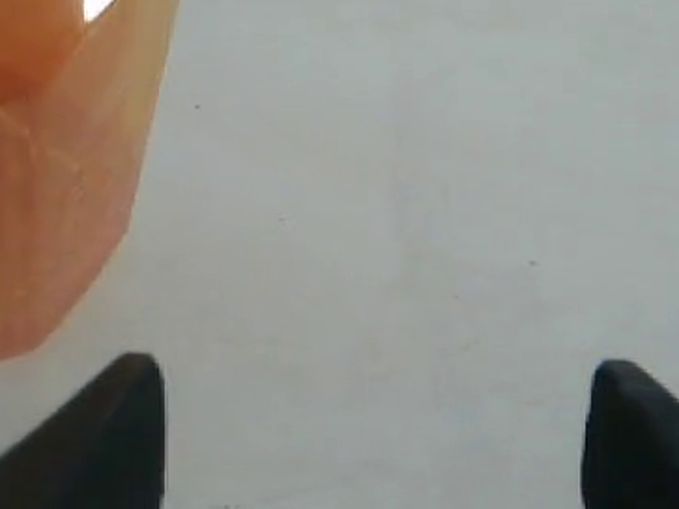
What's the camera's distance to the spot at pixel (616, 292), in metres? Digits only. 0.415
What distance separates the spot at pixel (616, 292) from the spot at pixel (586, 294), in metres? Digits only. 0.016
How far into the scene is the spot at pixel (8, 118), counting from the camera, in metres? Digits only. 0.179
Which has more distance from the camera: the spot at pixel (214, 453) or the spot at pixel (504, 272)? spot at pixel (504, 272)
